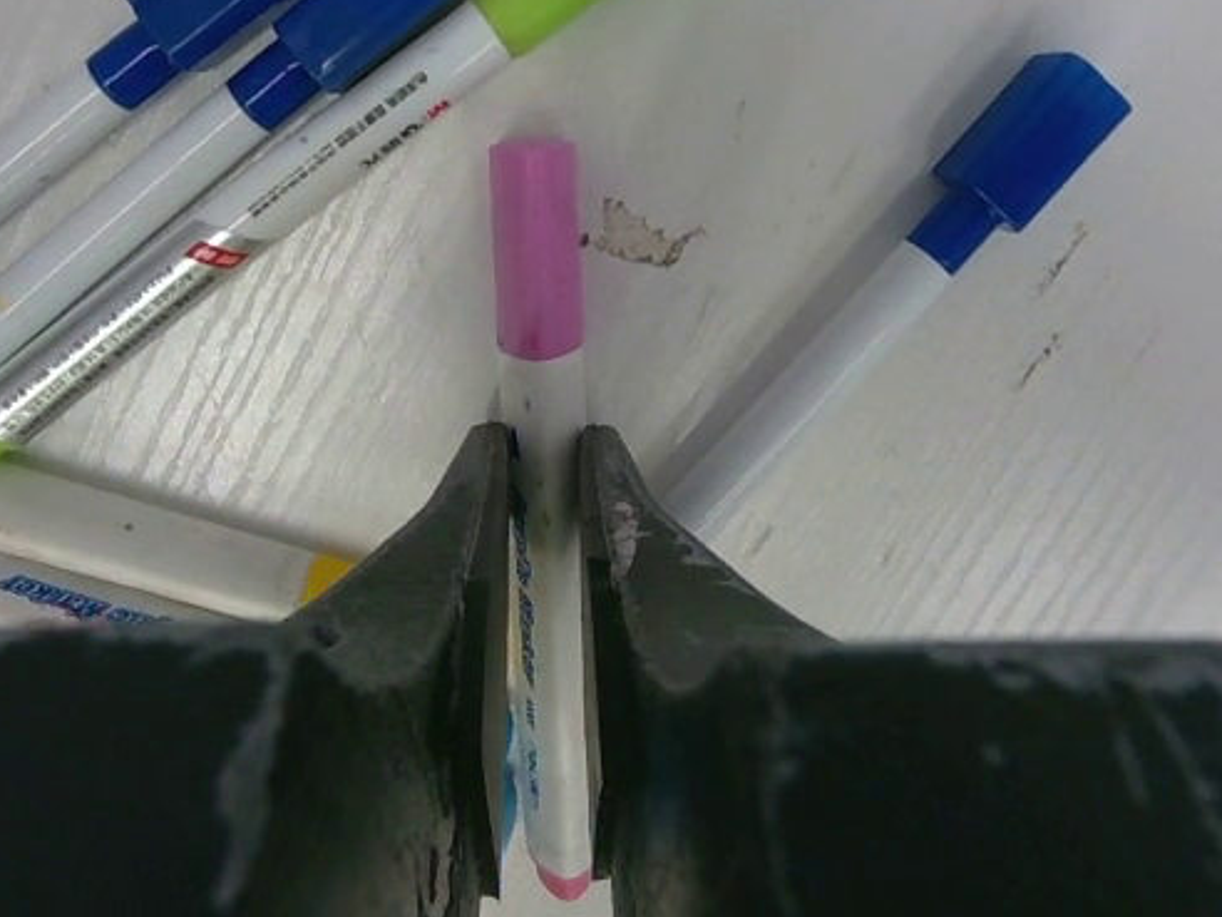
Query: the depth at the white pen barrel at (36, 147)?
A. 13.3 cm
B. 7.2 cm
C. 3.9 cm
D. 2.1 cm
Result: A
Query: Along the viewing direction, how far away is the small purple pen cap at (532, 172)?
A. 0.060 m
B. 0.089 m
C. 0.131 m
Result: C
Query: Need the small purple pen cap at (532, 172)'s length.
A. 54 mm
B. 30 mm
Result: B
